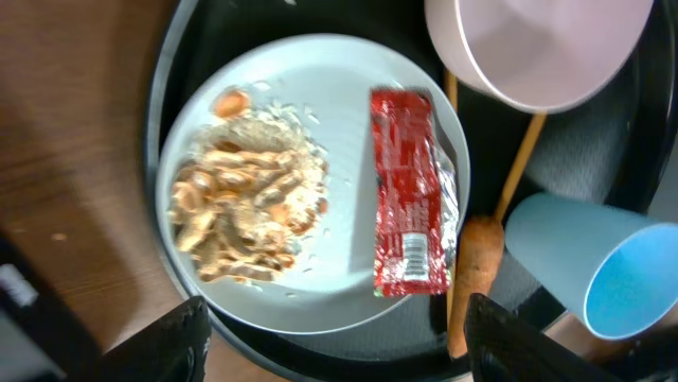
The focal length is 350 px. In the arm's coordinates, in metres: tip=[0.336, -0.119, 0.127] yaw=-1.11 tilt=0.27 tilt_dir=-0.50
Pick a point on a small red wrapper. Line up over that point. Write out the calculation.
Small red wrapper: pixel (410, 270)
Where the gripper would land: (296, 192)
Error right in the picture ≈ 0.075 m
Error up in the picture ≈ -0.060 m
Picture right, in the arm's axes = (cos(yaw), sin(yaw)) = (cos(-1.11), sin(-1.11)) = (0.445, -0.896)
Picture up, in the arm's axes = (-sin(yaw), cos(yaw)) = (0.896, 0.445)
Move = error right · picture right + error up · picture up = 0.075 · (0.445, -0.896) + (-0.060) · (0.896, 0.445) = (-0.020, -0.094) m
Target = tip + move = (0.336, -0.119) + (-0.020, -0.094) = (0.316, -0.213) m
Distance to move = √((-0.020)² + (-0.094)²) = 0.096 m
Lined up already (within 0.02 m)? 0.096 ≥ 0.02, so no
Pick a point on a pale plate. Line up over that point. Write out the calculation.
Pale plate: pixel (321, 69)
Where the gripper would land: (296, 192)
Error right in the picture ≈ 0.017 m
Error up in the picture ≈ 0.068 m
Picture right, in the arm's axes = (cos(yaw), sin(yaw)) = (cos(-1.11), sin(-1.11)) = (0.445, -0.896)
Picture up, in the arm's axes = (-sin(yaw), cos(yaw)) = (0.896, 0.445)
Move = error right · picture right + error up · picture up = 0.017 · (0.445, -0.896) + 0.068 · (0.896, 0.445) = (0.068, 0.015) m
Target = tip + move = (0.336, -0.119) + (0.068, 0.015) = (0.404, -0.104) m
Distance to move = √(0.068² + 0.015²) = 0.070 m
Lined up already (within 0.02 m)? 0.070 ≥ 0.02, so no
